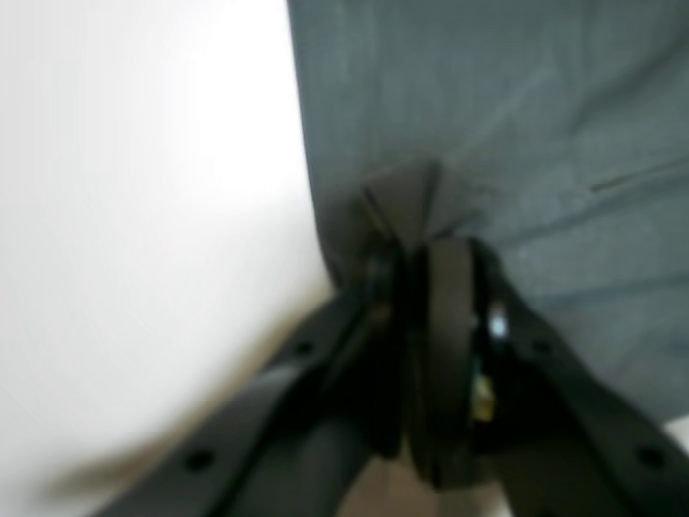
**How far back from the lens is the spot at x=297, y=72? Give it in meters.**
0.137 meters

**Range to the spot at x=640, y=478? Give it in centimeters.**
5.5 centimeters

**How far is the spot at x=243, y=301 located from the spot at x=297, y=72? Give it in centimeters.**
6.1 centimeters

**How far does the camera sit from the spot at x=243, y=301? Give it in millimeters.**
149 millimeters

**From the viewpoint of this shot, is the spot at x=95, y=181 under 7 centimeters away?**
No

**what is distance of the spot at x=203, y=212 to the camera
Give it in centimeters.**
14.5 centimeters

